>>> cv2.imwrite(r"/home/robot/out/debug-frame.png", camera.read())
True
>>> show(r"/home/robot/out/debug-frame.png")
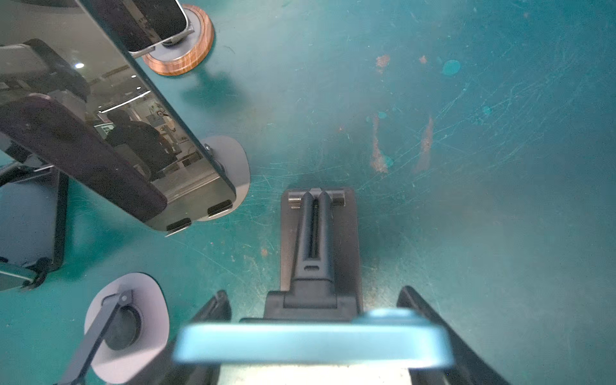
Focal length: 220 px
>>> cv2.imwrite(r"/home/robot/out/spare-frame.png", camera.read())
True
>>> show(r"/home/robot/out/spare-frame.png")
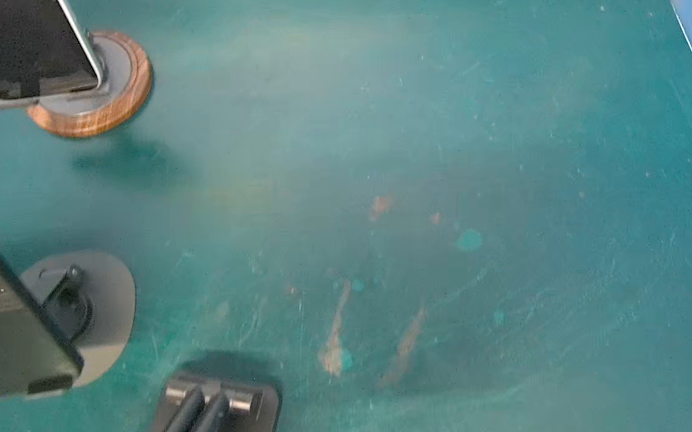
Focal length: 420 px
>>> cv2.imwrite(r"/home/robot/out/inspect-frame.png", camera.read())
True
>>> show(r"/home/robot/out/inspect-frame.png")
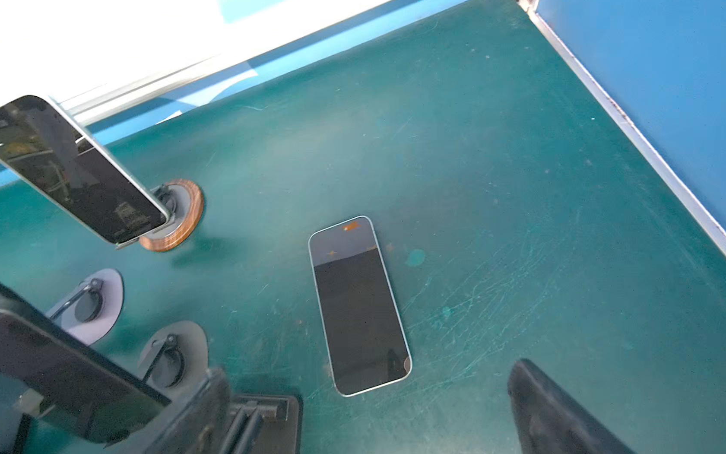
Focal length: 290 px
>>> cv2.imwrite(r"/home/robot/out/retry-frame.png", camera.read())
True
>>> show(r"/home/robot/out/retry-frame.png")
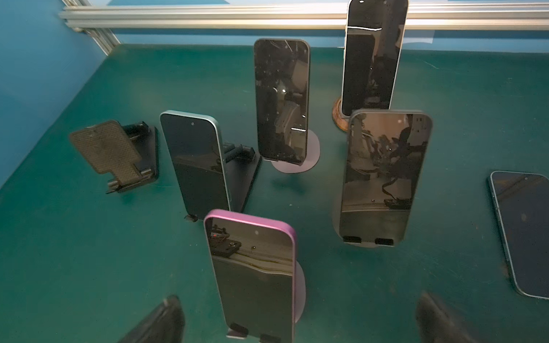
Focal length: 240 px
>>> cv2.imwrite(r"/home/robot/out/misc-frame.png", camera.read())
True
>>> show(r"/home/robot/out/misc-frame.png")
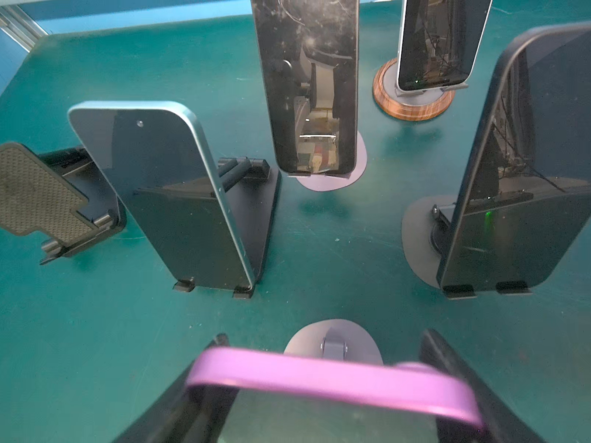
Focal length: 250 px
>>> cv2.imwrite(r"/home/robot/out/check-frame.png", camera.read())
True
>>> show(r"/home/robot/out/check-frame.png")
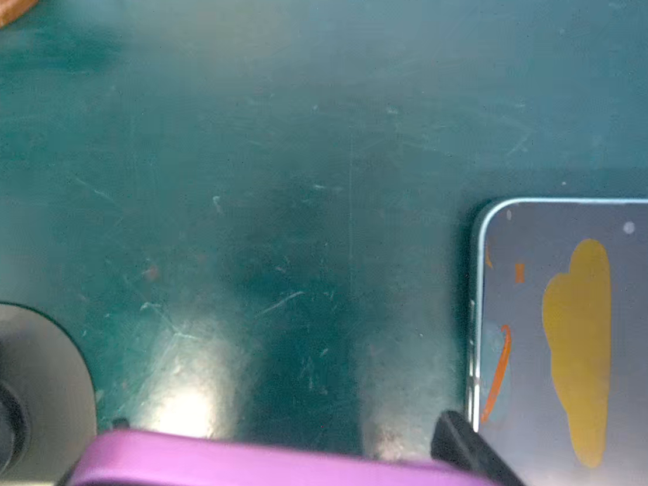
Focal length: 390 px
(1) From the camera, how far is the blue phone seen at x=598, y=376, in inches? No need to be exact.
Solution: Roughly 5 in.
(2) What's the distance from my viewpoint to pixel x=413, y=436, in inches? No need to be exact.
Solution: Roughly 6 in.
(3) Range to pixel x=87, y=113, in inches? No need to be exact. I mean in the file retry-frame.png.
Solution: Roughly 21 in.
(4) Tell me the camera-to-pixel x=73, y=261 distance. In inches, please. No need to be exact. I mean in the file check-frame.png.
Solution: Roughly 5 in.
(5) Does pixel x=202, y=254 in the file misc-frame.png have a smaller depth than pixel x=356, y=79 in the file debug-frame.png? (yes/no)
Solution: Yes.
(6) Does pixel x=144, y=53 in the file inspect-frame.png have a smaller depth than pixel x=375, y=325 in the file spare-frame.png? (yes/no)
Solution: No.
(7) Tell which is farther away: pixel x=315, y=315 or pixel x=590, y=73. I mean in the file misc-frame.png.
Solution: Pixel x=315, y=315.
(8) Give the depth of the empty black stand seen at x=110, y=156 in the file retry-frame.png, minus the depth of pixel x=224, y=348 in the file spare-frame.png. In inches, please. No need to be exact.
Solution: 4 in.
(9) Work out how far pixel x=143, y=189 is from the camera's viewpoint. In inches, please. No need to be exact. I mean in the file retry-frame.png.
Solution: Roughly 16 in.
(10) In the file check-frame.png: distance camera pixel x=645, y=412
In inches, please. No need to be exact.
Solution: Roughly 6 in.
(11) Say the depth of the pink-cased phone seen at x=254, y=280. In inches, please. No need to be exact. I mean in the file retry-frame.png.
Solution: Roughly 8 in.
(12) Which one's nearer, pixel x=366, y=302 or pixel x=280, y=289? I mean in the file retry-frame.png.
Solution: Pixel x=280, y=289.
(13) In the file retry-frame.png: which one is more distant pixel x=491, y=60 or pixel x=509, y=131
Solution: Pixel x=491, y=60.
